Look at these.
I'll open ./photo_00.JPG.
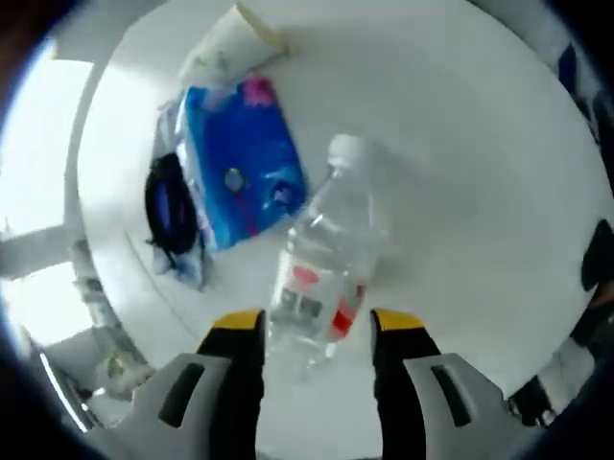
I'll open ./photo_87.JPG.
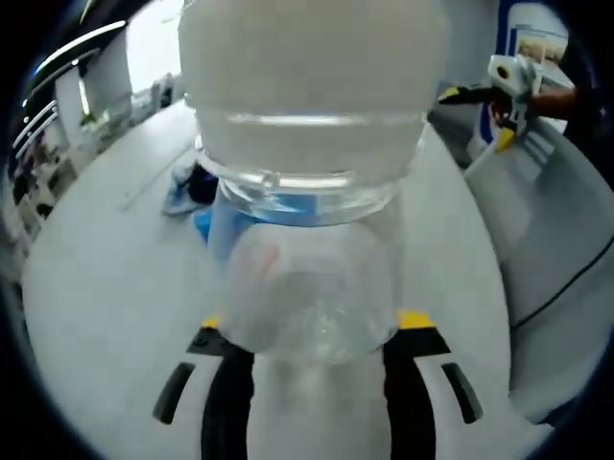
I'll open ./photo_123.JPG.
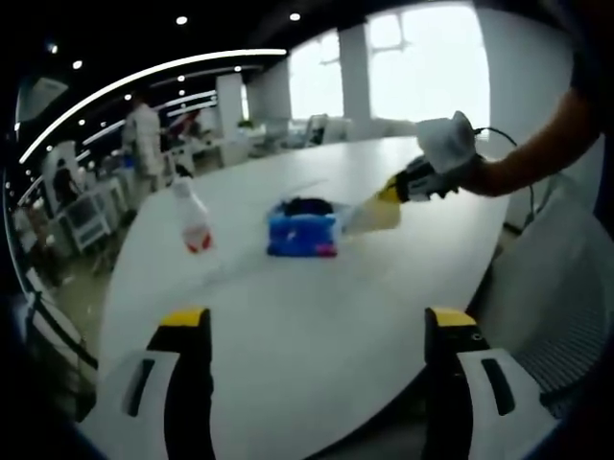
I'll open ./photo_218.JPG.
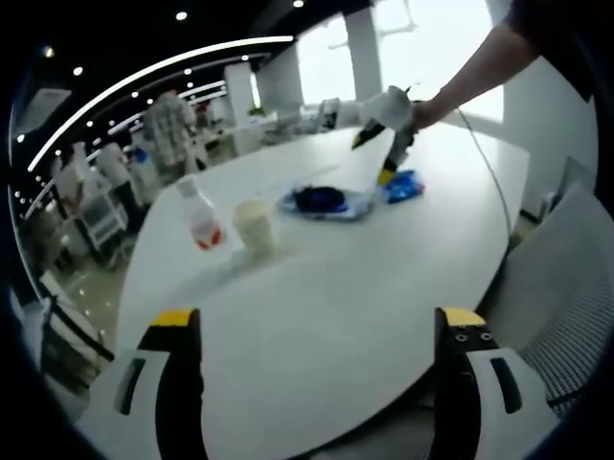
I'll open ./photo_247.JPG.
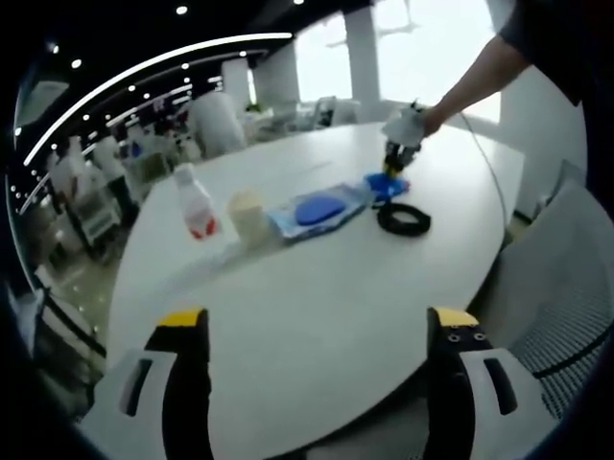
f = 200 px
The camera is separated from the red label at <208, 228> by 11 inches.
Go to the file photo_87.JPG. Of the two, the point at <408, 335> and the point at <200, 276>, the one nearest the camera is the point at <408, 335>.
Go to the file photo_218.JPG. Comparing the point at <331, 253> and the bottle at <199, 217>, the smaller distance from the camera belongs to the bottle at <199, 217>.
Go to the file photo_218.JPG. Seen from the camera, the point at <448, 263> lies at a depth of 11 inches.
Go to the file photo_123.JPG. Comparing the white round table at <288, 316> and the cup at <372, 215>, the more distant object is the cup.
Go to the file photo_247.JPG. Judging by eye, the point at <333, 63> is 109 inches from the camera.
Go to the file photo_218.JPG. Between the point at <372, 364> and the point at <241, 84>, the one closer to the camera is the point at <372, 364>.
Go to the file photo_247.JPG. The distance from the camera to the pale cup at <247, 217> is 12 inches.
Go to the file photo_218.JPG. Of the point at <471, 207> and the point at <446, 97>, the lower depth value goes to the point at <446, 97>.
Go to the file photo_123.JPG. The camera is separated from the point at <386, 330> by 9 inches.
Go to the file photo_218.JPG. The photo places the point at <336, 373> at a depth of 7 inches.
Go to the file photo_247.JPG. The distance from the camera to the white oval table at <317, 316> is 9 inches.
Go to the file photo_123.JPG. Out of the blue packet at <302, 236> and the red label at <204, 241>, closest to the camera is the red label.
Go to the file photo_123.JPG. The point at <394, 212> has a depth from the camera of 12 inches.
